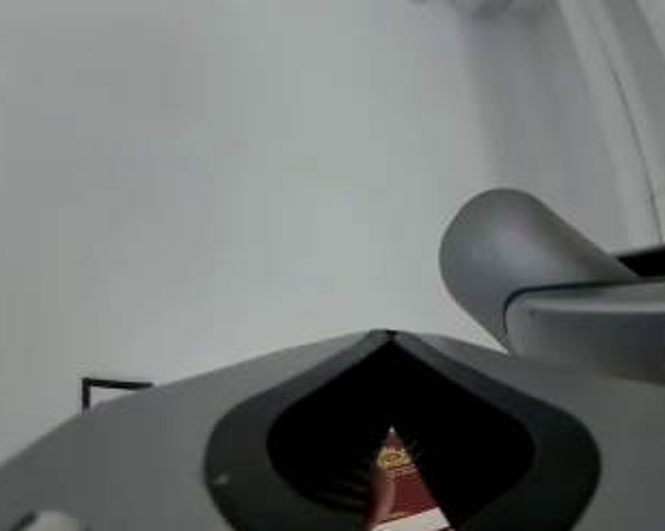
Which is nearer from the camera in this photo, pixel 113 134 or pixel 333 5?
pixel 113 134

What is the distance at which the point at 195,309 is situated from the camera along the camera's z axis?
2.261 ft

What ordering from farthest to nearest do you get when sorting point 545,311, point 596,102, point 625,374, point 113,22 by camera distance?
point 113,22
point 596,102
point 545,311
point 625,374

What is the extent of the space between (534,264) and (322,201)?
642 millimetres

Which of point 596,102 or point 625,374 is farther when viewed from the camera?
point 596,102

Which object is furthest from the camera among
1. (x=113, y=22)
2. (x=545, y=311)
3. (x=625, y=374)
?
(x=113, y=22)

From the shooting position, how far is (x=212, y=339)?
692 millimetres

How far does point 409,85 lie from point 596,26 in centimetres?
51.0

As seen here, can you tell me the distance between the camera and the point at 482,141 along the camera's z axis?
0.796 m

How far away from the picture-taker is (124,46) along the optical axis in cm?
66.6

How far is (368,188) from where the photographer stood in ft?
2.446

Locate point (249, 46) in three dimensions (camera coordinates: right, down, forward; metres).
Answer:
(-0.236, -0.547, 0.711)

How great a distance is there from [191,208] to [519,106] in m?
0.972

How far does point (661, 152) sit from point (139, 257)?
3.731 feet

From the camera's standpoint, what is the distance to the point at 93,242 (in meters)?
0.660

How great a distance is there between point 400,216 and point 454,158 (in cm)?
22.9

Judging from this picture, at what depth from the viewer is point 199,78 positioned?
2.278ft

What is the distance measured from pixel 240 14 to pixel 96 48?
407 mm

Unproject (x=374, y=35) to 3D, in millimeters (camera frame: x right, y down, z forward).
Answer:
(104, -644, 760)

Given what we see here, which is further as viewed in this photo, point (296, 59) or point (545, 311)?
point (296, 59)

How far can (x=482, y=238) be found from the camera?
0.125m

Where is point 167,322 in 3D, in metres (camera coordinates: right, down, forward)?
(-0.342, 0.129, 0.680)

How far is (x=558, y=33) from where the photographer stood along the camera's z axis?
764mm
